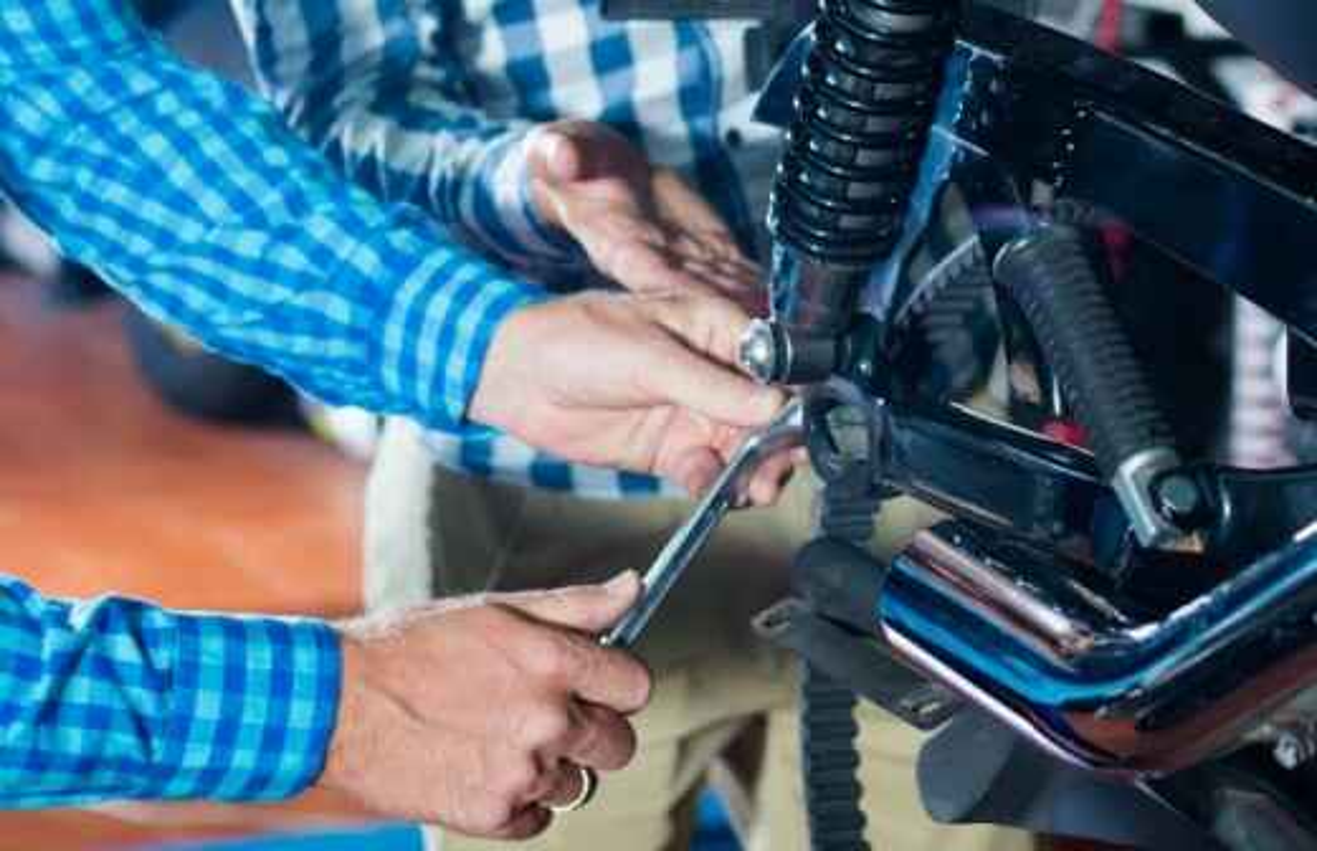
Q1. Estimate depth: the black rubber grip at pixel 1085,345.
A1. Roughly 153.9 cm

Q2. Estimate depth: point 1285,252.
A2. Roughly 152.2 cm

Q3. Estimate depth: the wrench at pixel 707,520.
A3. Roughly 178.7 cm

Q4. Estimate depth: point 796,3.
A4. Roughly 183.6 cm

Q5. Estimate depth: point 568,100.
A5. Roughly 231.9 cm

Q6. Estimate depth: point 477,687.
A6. Roughly 176.9 cm

